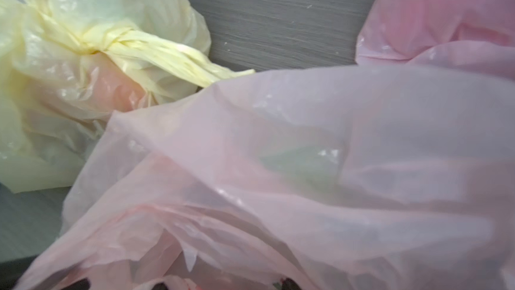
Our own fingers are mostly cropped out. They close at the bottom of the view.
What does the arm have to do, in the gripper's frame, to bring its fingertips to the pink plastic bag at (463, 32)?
right 6.4 in, up 4.3 in and forward 4.1 in
